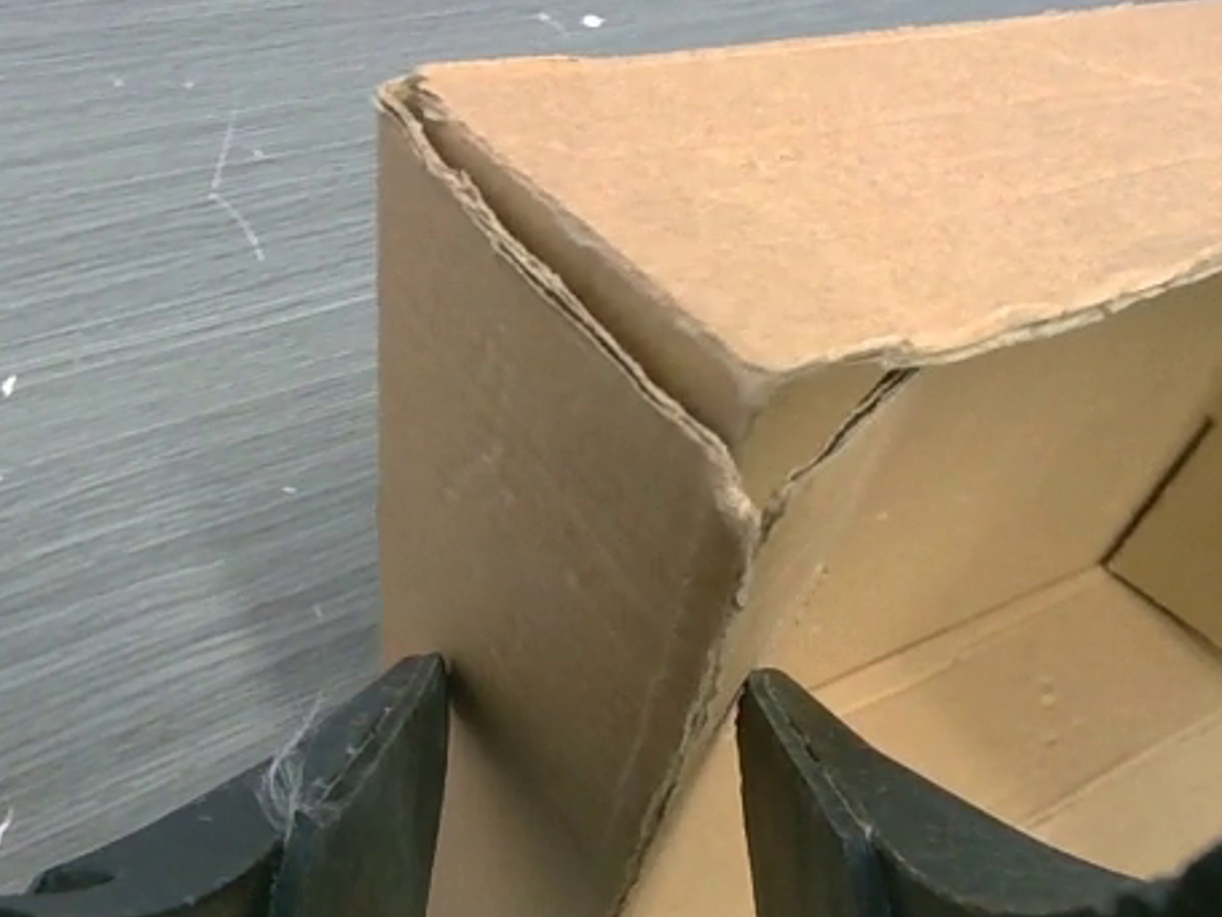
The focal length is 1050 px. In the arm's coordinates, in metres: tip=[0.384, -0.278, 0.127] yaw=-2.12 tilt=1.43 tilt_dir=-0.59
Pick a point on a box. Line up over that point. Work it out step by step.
Box: at (754, 298)
Going straight down, the gripper lands at: (583, 676)
Error right in the picture ≈ -0.004 m
Error up in the picture ≈ 0.005 m
Picture right, in the arm's axes = (cos(yaw), sin(yaw)) = (cos(-2.12), sin(-2.12)) = (-0.522, -0.853)
Picture up, in the arm's axes = (-sin(yaw), cos(yaw)) = (0.853, -0.522)
Move = error right × picture right + error up × picture up = -0.004 × (-0.522, -0.853) + 0.005 × (0.853, -0.522) = (0.006, 0.001) m
Goal = tip + move = (0.384, -0.278) + (0.006, 0.001) = (0.390, -0.277) m
Distance to move = √(0.006² + 0.001²) = 0.006 m
Lined up to begin with (within 0.02 m)? 0.006 < 0.02, so yes
